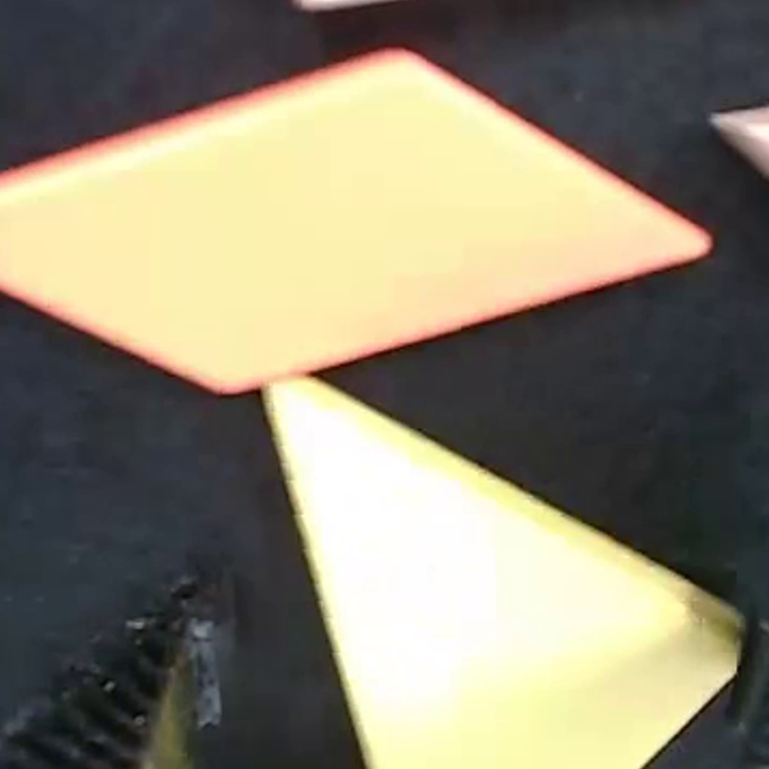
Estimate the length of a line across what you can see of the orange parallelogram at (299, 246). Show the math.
Physical size ~ 2.8 cm
Endpoints: (253, 91), (334, 364)
Size in the image = sqrt((334 - 253)**2 + (364 - 91)**2) = 285 px
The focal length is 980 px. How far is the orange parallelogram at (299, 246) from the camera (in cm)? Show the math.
Depth = focal length * physical size / size in the image = 980 * 2.8 / 285 = 9.6 cm
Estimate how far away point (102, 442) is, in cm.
10.9
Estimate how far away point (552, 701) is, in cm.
13.1
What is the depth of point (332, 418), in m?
0.108
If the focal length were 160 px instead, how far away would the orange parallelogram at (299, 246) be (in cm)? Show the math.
Depth = focal length * physical size / size in the image = 160 * 2.8 / 285 = 1.6 cm
